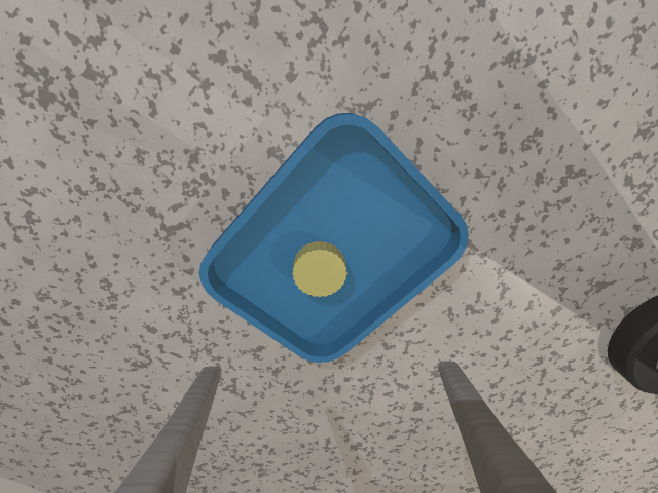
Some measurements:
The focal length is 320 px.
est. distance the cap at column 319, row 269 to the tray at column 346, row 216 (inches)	1.5
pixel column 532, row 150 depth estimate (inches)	7.5
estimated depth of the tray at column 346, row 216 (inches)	7.8
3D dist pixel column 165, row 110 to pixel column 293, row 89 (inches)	2.7
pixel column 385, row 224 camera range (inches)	8.0
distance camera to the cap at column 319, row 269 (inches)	7.9
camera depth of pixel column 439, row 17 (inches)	6.3
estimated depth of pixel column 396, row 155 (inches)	6.8
